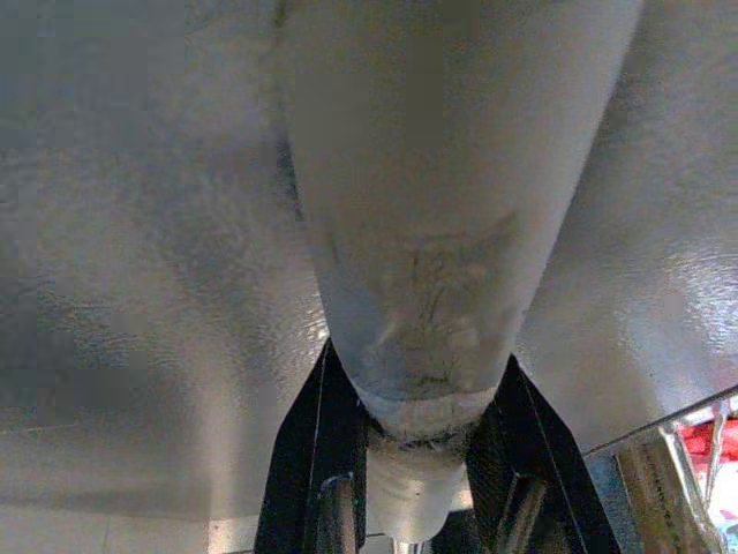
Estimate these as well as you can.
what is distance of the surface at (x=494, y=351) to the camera 65 mm
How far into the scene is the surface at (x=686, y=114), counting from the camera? 66 mm
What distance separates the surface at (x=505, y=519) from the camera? 72 mm
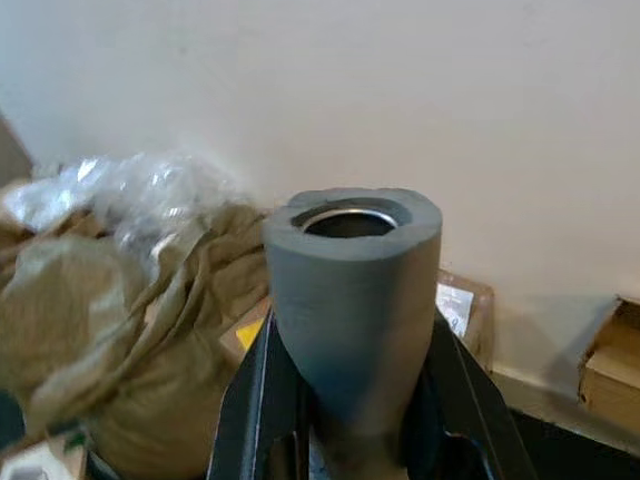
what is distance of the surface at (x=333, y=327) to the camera 62 mm
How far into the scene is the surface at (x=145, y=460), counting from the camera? 837 mm
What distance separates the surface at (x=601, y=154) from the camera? 510 mm
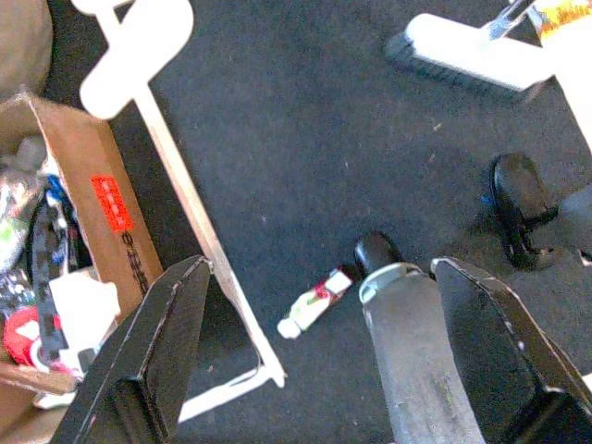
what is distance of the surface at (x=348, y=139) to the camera 643 mm
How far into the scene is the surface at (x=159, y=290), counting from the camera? 83 mm
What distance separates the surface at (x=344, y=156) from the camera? 645 mm
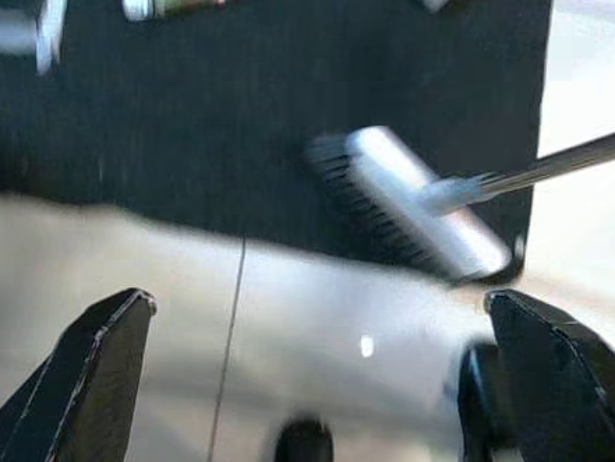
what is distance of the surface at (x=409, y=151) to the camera 737 mm
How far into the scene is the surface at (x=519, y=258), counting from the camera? 740 mm
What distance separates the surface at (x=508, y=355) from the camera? 109 mm
